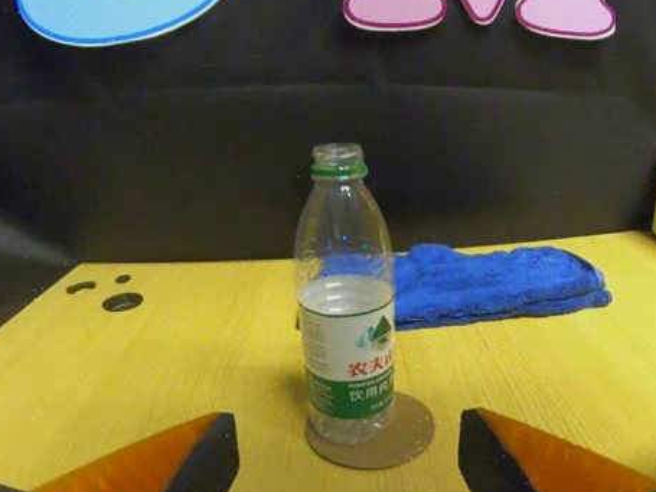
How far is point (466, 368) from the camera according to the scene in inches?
13.88

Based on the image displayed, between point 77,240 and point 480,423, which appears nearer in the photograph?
point 480,423

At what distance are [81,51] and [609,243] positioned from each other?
68.1 centimetres

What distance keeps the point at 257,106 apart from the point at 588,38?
0.37 metres

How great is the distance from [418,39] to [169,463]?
43.6 centimetres

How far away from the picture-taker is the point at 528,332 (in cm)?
38.8

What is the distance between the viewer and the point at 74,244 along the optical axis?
0.51m

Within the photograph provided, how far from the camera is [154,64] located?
0.40 m

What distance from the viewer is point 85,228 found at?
499mm

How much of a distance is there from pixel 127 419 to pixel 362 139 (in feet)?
1.20

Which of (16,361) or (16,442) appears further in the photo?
(16,361)

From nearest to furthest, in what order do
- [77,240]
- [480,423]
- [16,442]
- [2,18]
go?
[480,423], [16,442], [2,18], [77,240]

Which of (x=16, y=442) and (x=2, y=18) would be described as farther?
(x=2, y=18)

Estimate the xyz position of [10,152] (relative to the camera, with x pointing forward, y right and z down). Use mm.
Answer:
(437, -372, -115)

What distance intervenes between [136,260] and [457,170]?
39.4 centimetres

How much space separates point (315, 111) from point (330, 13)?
0.367ft

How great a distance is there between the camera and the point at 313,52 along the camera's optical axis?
1.327 ft

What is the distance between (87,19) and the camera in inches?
14.28

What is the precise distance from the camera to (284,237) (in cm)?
51.4

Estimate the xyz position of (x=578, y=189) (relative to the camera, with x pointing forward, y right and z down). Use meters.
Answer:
(0.502, 0.307, -0.072)

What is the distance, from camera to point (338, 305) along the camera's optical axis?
0.22 meters

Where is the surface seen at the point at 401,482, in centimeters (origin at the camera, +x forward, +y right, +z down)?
(25.3, 4.5, 17.0)

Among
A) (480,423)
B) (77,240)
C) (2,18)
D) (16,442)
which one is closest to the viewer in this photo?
(480,423)
